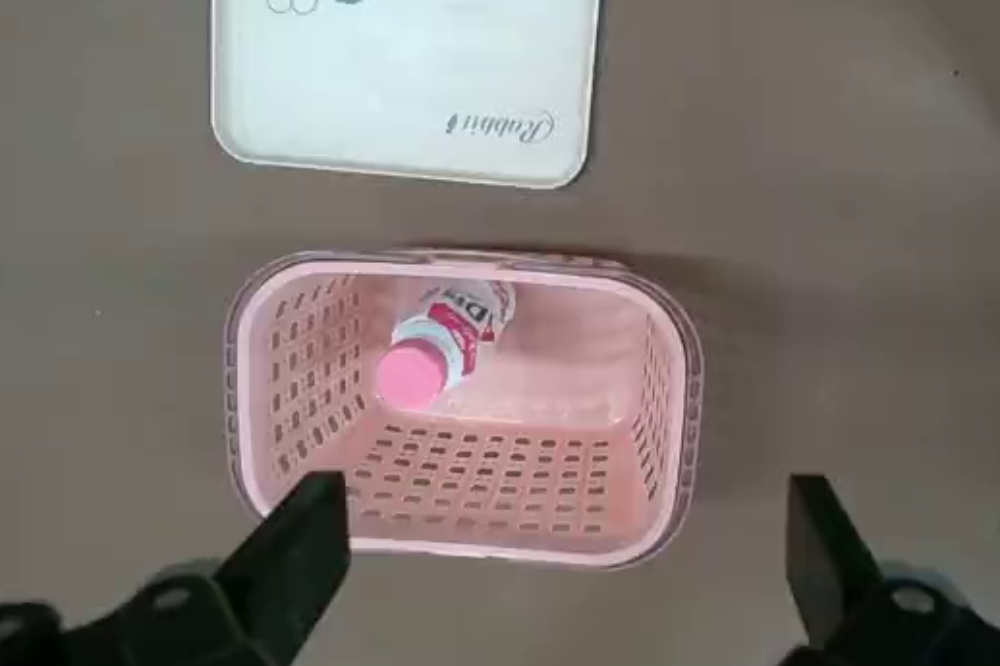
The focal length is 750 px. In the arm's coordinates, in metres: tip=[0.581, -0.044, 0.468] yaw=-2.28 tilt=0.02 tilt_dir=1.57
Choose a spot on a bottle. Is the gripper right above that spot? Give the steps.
Bottle: pixel (439, 342)
Going straight down, the gripper lands at: (620, 224)
Offset right in the picture ≈ -0.105 m
Offset up in the picture ≈ -0.051 m
Picture right, in the arm's axes = (cos(yaw), sin(yaw)) = (cos(-2.28), sin(-2.28)) = (-0.651, -0.759)
Picture up, in the arm's axes = (-sin(yaw), cos(yaw)) = (0.759, -0.651)
Move = offset right × picture right + offset up × picture up = -0.105 × (-0.651, -0.759) + (-0.051) × (0.759, -0.651) = (0.030, 0.113) m
Target = tip + move = (0.581, -0.044) + (0.030, 0.113) = (0.611, 0.069) m
Length of the move = √(0.030² + 0.113²) = 0.117 m
Lined up (within 0.02 m)? 0.117 ≥ 0.02, so no
